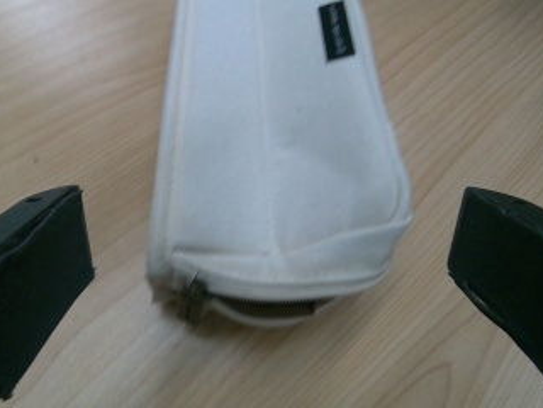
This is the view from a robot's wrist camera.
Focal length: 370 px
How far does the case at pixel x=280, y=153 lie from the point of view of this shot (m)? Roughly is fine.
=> The camera is 0.19 meters from the case at pixel x=280, y=153.
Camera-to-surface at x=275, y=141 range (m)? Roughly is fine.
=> 0.19 meters from the camera.
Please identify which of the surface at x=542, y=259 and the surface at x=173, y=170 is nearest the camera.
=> That would be the surface at x=542, y=259.
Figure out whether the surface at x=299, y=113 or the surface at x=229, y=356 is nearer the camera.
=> The surface at x=229, y=356 sits closer.
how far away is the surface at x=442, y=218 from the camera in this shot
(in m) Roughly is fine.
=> The camera is 0.20 meters from the surface at x=442, y=218.
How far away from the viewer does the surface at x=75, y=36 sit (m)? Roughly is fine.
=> 0.23 meters from the camera.
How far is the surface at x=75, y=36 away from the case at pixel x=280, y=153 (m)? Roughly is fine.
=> Somewhere around 0.17 meters.
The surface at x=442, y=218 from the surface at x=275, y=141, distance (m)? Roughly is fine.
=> Around 0.10 meters.
